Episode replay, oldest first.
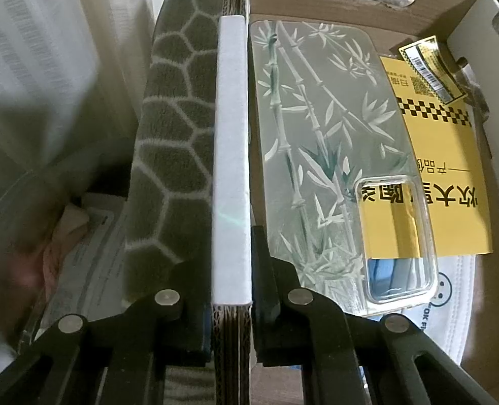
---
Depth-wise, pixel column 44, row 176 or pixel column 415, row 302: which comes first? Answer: Pixel column 415, row 302 is closer.
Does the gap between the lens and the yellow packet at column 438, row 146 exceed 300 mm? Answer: Nope
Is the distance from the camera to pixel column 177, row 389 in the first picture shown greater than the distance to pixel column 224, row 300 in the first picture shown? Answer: Yep
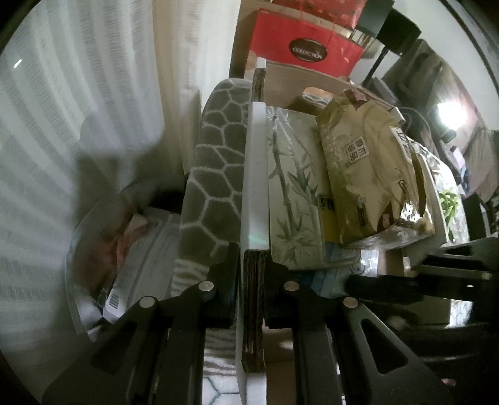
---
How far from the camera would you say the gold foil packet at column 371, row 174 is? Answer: 114 mm or so.
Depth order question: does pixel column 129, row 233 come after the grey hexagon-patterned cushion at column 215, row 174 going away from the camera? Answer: Yep
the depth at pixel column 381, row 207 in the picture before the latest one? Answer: The depth is 134 mm.
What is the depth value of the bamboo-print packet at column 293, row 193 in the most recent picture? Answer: It's roughly 146 mm from the lens.
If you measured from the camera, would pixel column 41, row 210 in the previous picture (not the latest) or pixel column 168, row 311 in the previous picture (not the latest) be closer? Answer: Pixel column 168, row 311 in the previous picture (not the latest).
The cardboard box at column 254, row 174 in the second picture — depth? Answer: The camera is 99 mm from the cardboard box at column 254, row 174 in the second picture.
